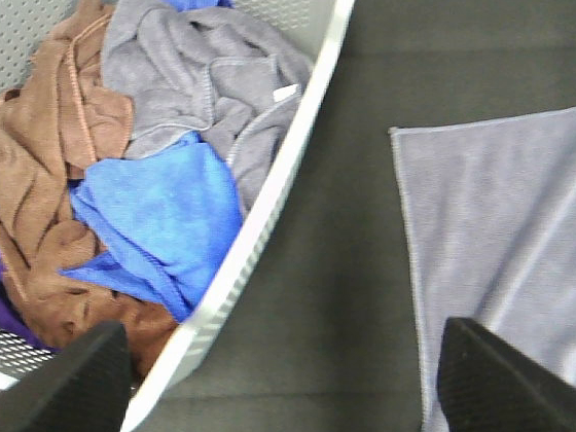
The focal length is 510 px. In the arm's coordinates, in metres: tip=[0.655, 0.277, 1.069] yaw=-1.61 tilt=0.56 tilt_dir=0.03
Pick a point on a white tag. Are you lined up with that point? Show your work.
White tag: pixel (283, 93)
Where the gripper would land: (291, 330)
Offset right in the image ≈ -0.008 m
Offset up in the image ≈ 0.200 m
Image right, in the arm's axes = (cos(yaw), sin(yaw)) = (cos(-1.61), sin(-1.61)) = (-0.039, -0.999)
Image up, in the arm's axes = (-sin(yaw), cos(yaw)) = (0.999, -0.039)
Move = offset right × image right + offset up × image up = -0.008 × (-0.039, -0.999) + 0.200 × (0.999, -0.039) = (0.200, 0.000) m
New position = tip + move = (0.655, 0.277) + (0.200, 0.000) = (0.855, 0.277) m
Length of the move = √(0.200² + 0.000²) = 0.200 m
Lined up (within 0.02 m)? 0.200 ≥ 0.02, so no
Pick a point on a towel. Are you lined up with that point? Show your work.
Towel: pixel (165, 214)
Where the gripper would land: (291, 330)
Offset right in the image ≈ -0.101 m
Offset up in the image ≈ 0.090 m
Image right, in the arm's axes = (cos(yaw), sin(yaw)) = (cos(-1.61), sin(-1.61)) = (-0.039, -0.999)
Image up, in the arm's axes = (-sin(yaw), cos(yaw)) = (0.999, -0.039)
Move = offset right × image right + offset up × image up = -0.101 × (-0.039, -0.999) + 0.090 × (0.999, -0.039) = (0.094, 0.097) m
New position = tip + move = (0.655, 0.277) + (0.094, 0.097) = (0.749, 0.374) m
Length of the move = √(0.094² + 0.097²) = 0.135 m
Lined up (within 0.02 m)? 0.135 ≥ 0.02, so no
